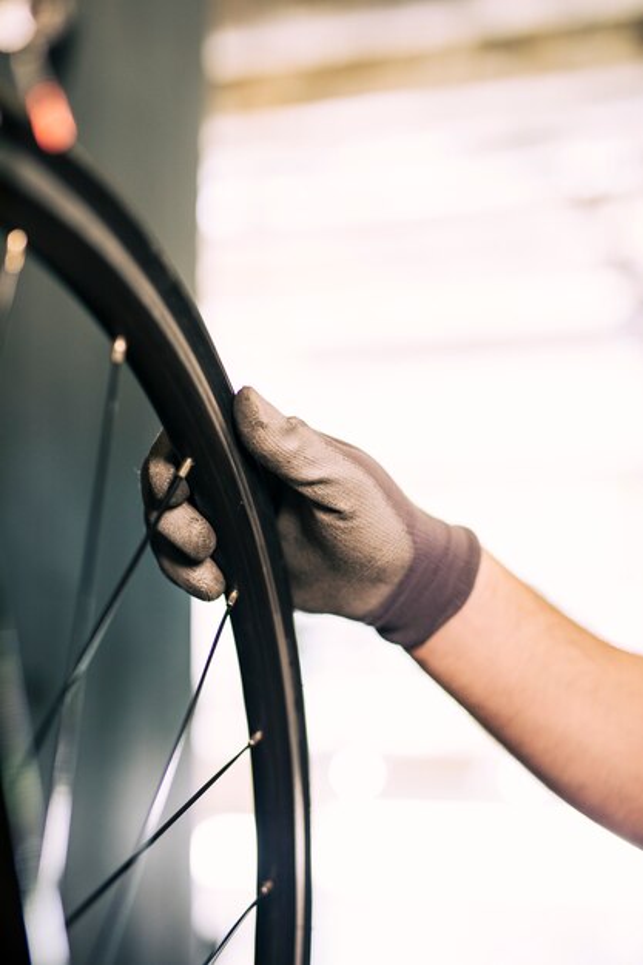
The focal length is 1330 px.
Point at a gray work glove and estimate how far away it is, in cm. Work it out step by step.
Position in the image: (327, 531)
Opposite edges: (148, 460), (472, 586)
Span in pixels = sqrt((472 - 148)^2 + (586 - 460)^2) = 348 px
Actual span: about 18.3 cm
Depth = focal length * actual span / span in pixels = 1330 * 18.3 / 348 = 69.9 cm
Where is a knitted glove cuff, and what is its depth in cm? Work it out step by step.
Position in the image: (429, 583)
Opposite edges: (397, 642), (461, 526)
Span in pixels = sqrt((461 - 397)^2 + (642 - 526)^2) = 132 px
Actual span: about 7.3 cm
Depth = focal length * actual span / span in pixels = 1330 * 7.3 / 132 = 73.6 cm
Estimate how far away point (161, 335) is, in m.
0.544
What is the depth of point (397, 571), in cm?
71.6
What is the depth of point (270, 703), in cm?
60.0
